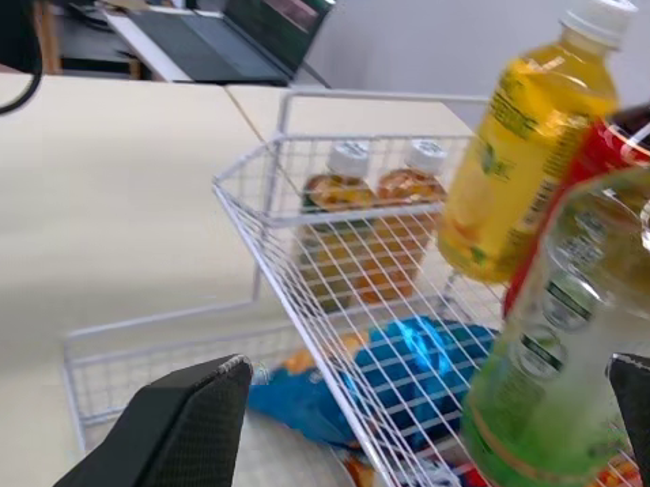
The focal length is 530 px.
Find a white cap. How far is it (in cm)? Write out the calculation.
Position in the image: (350, 155)
Edges: (329, 157), (367, 160)
Apparent size = sqrt((367 - 329)**2 + (160 - 157)**2) = 38 px
Actual size ~ 2.7 cm
Depth = focal length * actual size / apparent size = 530 * 2.7 / 38 = 37.7 cm
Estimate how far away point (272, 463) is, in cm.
34.6
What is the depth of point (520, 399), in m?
0.187
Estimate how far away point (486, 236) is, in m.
0.287
